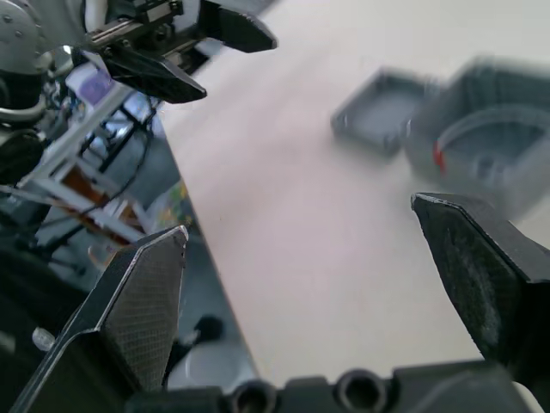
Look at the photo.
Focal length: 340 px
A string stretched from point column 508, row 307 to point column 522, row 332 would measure 0.5 centimetres.
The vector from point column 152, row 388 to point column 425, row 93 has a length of 30.3 centimetres.
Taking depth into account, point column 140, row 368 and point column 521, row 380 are 7.3 centimetres apart.
